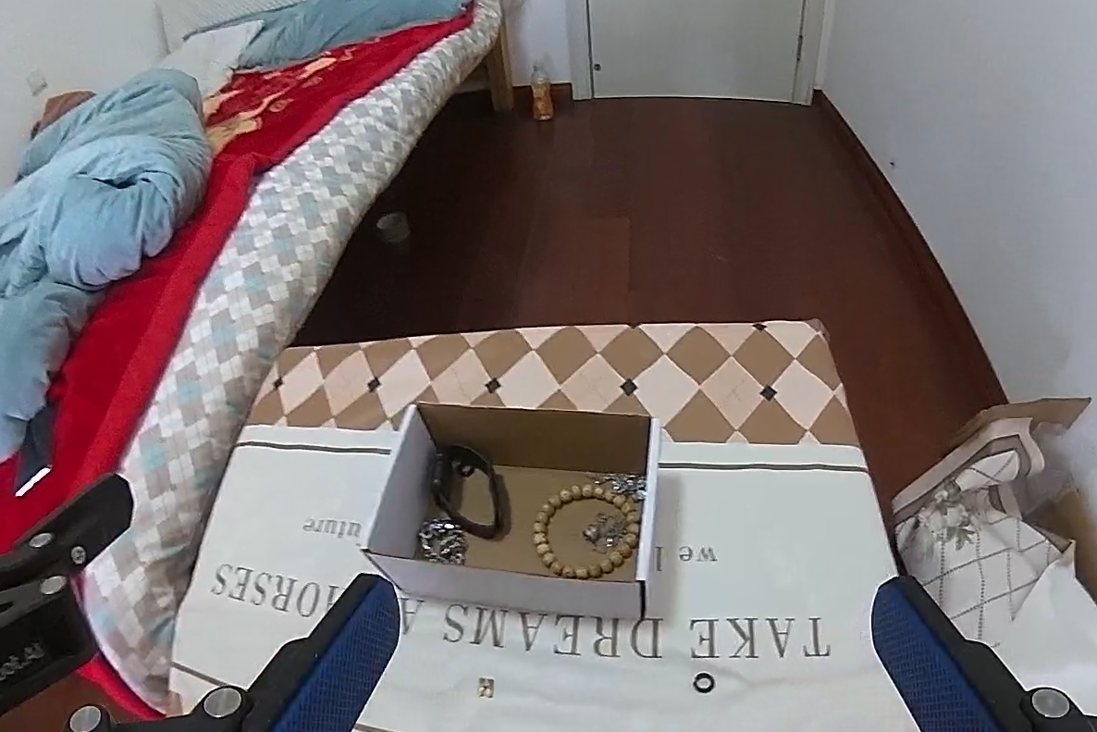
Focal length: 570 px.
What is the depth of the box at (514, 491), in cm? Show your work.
Actual size ≈ 13.8 cm
Endpoints: (506, 607), (520, 409)
Size in the image = √((520 - 506)² + (607 - 409)²) = 198 px
Depth = focal length × actual size / size in the image = 570 × 13.8 / 198 = 39.7 cm
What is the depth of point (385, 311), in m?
1.238
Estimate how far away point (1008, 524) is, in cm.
69.4
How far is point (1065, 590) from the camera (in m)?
0.593
